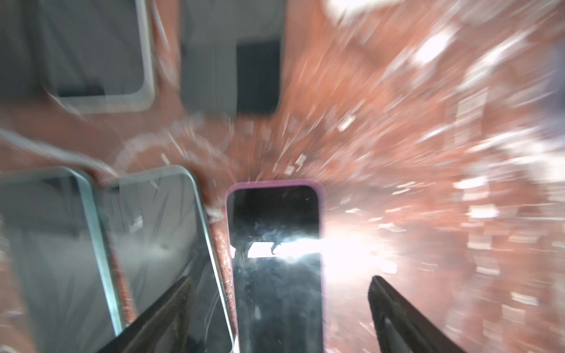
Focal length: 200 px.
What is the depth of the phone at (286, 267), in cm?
16.2
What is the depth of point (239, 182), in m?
0.155
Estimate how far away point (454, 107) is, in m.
0.150
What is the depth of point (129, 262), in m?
0.158
